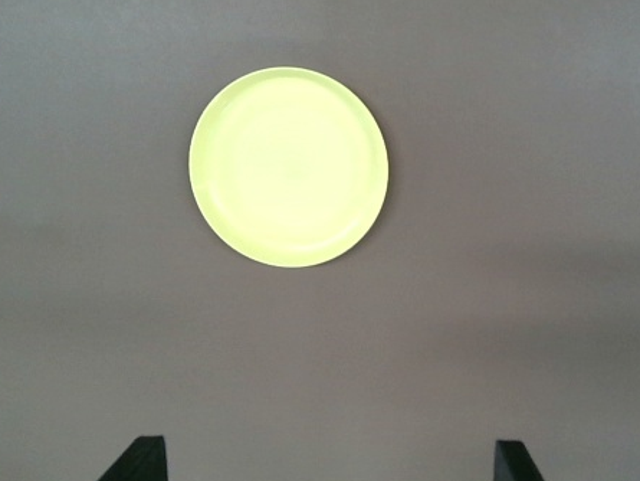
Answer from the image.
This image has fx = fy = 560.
Looking at the picture, what's the actual width of the yellow plate? Report lengths in m. A rough figure will do.
0.19 m.

